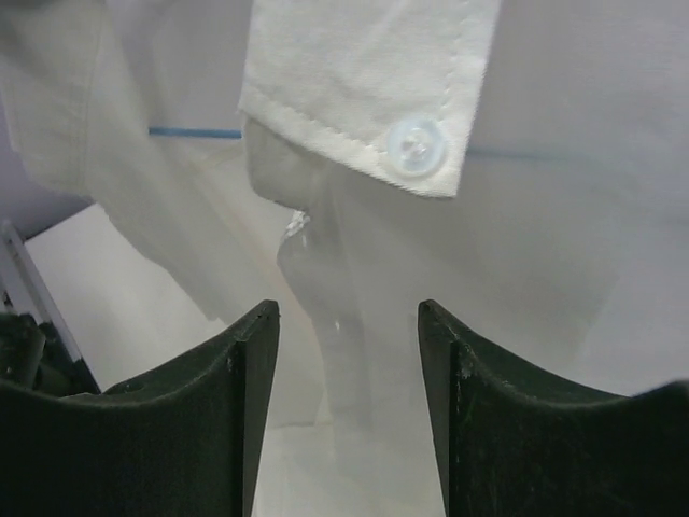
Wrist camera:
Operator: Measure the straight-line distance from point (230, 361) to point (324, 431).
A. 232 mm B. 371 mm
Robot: B. 371 mm
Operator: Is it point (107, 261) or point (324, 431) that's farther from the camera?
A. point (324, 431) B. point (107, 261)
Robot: B. point (107, 261)
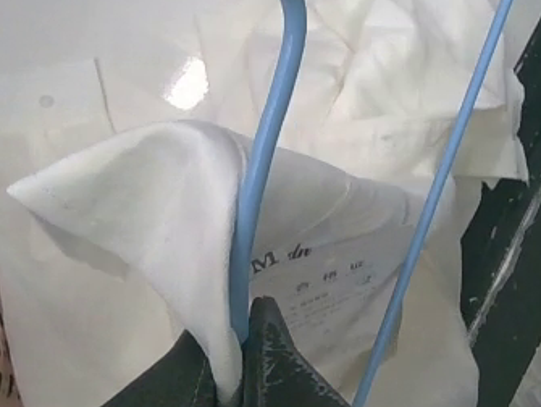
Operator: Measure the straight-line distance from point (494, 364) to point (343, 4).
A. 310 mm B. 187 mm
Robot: A. 310 mm
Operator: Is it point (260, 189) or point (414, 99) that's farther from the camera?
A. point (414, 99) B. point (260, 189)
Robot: A. point (414, 99)
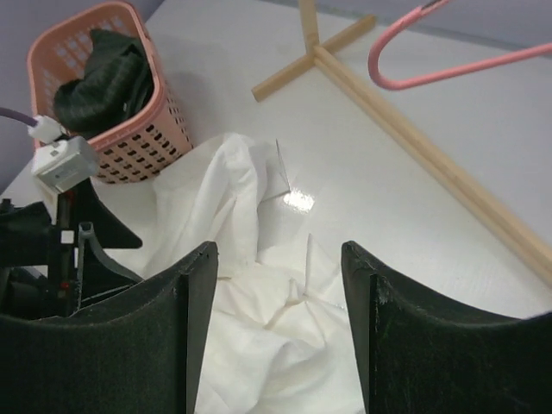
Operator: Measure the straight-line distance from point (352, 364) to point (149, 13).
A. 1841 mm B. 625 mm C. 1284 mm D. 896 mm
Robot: D. 896 mm
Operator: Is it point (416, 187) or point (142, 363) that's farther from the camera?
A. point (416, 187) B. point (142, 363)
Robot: A. point (416, 187)
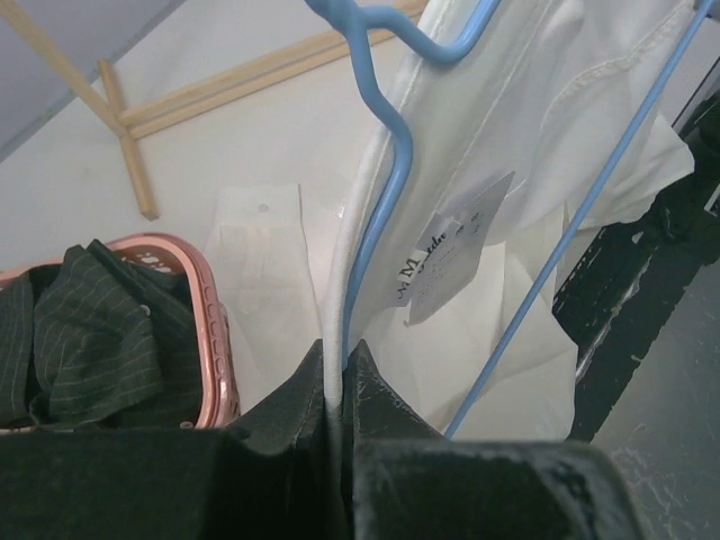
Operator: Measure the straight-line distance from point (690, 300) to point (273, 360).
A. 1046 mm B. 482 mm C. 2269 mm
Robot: B. 482 mm
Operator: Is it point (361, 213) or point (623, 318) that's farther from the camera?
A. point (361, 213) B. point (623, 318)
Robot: B. point (623, 318)
